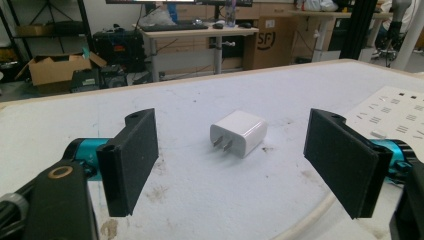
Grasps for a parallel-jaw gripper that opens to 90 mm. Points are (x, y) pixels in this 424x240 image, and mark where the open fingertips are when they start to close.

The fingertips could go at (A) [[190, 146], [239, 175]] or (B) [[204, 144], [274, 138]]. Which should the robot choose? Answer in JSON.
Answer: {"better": "B", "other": "misses"}

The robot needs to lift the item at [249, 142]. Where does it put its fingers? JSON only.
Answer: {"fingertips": [[209, 131], [269, 149]]}

